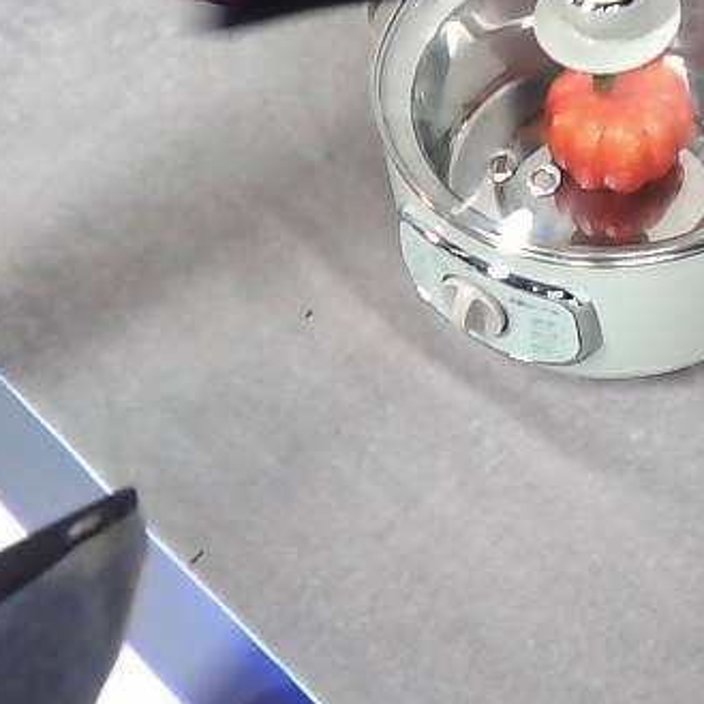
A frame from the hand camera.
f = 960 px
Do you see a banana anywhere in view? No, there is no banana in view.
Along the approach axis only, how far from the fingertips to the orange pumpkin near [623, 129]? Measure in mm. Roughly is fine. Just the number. 391
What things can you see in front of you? I can see a pale green electric pot with a glass lid, a ribbed orange-red vegetable inside it, a grey surface, and a blue-and-white edge.
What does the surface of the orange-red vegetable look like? Smooth and shiny with vertical ribs
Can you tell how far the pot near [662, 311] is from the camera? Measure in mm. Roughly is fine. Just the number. 463
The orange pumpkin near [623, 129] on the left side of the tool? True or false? false
